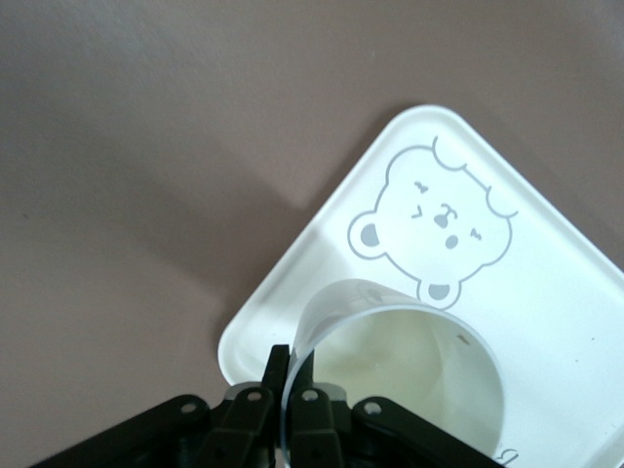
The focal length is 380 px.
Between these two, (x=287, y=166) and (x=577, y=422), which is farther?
(x=577, y=422)

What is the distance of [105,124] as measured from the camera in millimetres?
218

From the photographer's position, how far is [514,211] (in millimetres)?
252

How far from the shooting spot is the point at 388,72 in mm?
230

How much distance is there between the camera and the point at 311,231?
0.784 ft

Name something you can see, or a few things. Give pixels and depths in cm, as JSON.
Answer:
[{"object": "tray", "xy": [322, 263], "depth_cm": 24.4}]

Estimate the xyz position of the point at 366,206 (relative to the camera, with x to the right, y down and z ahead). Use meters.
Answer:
(0.032, -0.020, 0.240)

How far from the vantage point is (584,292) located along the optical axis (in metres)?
0.270

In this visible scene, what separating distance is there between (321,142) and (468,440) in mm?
172

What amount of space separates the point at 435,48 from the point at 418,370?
0.189 m

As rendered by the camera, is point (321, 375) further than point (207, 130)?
No

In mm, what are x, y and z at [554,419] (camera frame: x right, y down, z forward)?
(184, 139, 288)

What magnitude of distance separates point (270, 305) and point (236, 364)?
0.044m

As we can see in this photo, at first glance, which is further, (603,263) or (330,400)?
(603,263)

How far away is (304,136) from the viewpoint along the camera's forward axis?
232 mm

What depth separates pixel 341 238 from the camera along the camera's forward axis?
242 mm

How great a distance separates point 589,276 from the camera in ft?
0.879

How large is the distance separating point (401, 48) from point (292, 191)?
0.110m
